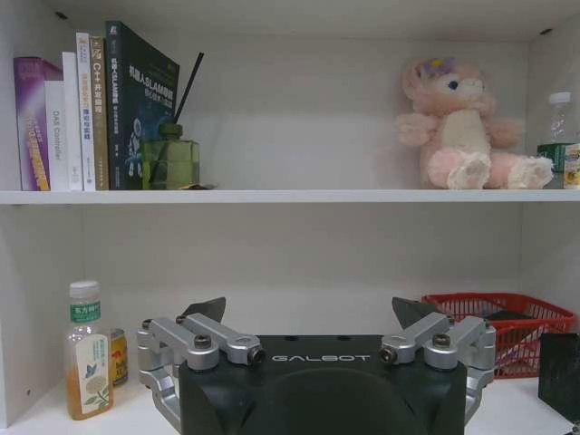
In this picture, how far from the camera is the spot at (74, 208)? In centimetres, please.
Approx. 71.8 centimetres.
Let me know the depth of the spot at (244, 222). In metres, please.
Approx. 0.767 metres.
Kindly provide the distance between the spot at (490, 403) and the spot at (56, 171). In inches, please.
Approx. 31.1 inches.
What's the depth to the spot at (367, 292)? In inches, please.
Approx. 31.4 inches.
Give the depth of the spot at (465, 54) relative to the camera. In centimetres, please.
Approx. 76.9 centimetres.
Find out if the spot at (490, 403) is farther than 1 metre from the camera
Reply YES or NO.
NO.
